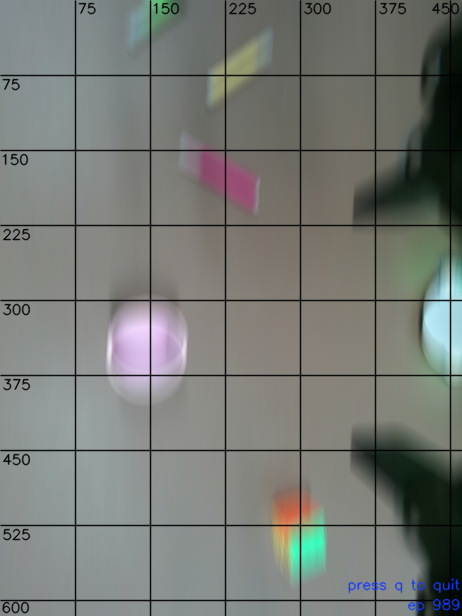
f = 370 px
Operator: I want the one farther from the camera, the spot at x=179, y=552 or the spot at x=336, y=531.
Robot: the spot at x=336, y=531
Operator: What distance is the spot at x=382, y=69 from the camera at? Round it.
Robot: approximately 64 cm
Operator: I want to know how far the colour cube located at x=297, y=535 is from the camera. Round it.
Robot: approximately 54 cm
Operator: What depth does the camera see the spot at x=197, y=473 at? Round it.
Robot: approximately 54 cm
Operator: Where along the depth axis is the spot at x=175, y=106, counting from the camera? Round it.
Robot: approximately 52 cm
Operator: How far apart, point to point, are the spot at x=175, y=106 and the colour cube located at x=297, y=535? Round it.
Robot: approximately 64 cm
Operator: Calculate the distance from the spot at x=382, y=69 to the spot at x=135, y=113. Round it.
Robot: approximately 44 cm
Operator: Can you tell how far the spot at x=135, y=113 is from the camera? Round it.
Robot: approximately 50 cm
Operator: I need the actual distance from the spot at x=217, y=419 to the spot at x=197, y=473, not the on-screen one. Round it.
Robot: approximately 8 cm
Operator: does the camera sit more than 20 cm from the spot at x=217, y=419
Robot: yes
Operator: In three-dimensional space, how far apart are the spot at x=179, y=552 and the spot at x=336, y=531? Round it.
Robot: approximately 27 cm
